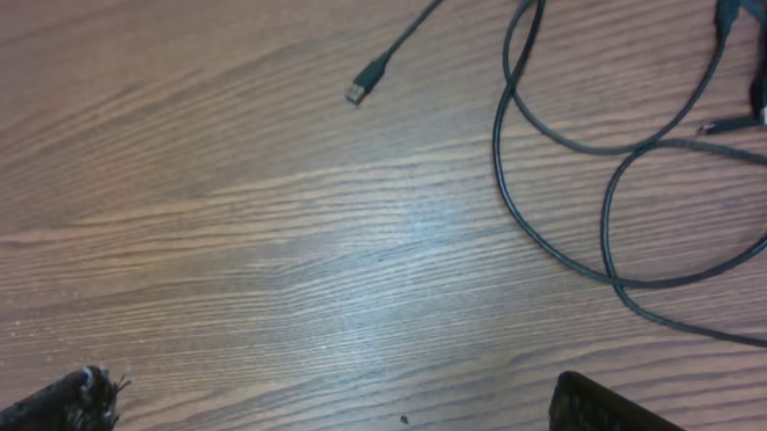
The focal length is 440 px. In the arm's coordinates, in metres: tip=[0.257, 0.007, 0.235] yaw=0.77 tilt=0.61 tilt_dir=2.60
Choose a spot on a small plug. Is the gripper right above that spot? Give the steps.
Small plug: at (362, 86)
Spot straight below the gripper: (397, 327)
Error right in the image ~ -0.025 m
Error up in the image ~ 0.194 m
Image right, in the arm's axes = (cos(yaw), sin(yaw)) = (cos(0.77), sin(0.77)) = (0.718, 0.696)
Image up, in the arm's axes = (-sin(yaw), cos(yaw)) = (-0.696, 0.718)
Move = error right * image right + error up * image up = -0.025 * (0.718, 0.696) + 0.194 * (-0.696, 0.718) = (-0.153, 0.122) m
Target = tip + move = (0.257, 0.007) + (-0.153, 0.122) = (0.104, 0.129) m
Distance to move = sqrt((-0.153)**2 + 0.122**2) = 0.196 m
Lined up (within 0.02 m)? 0.196 >= 0.02, so no
